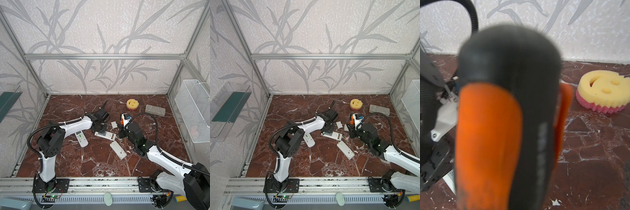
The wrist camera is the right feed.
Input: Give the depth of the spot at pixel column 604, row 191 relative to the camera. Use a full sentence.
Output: The range from the camera to the spot at pixel column 604, row 191 is 25.3 centimeters.
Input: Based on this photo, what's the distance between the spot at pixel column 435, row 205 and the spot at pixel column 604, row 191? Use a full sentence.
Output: Taking depth into account, the spot at pixel column 435, row 205 and the spot at pixel column 604, row 191 are 27.0 centimeters apart.
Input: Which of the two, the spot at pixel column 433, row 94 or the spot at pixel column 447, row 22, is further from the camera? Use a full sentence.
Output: Seen from the camera, of the spot at pixel column 433, row 94 and the spot at pixel column 447, row 22 the further one is the spot at pixel column 447, row 22.
